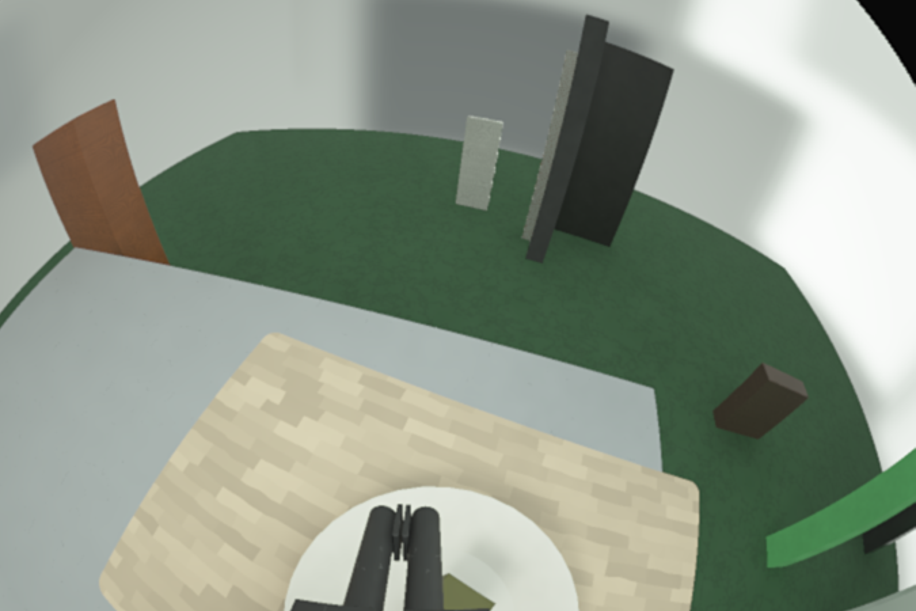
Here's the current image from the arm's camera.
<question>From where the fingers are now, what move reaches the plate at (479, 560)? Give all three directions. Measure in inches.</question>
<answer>The move is 2 inches to the right, 5 inches down and 5 inches forward.</answer>
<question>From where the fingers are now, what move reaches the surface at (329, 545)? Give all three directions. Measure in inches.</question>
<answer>The move is 3 inches to the left, 4 inches down and 5 inches forward.</answer>
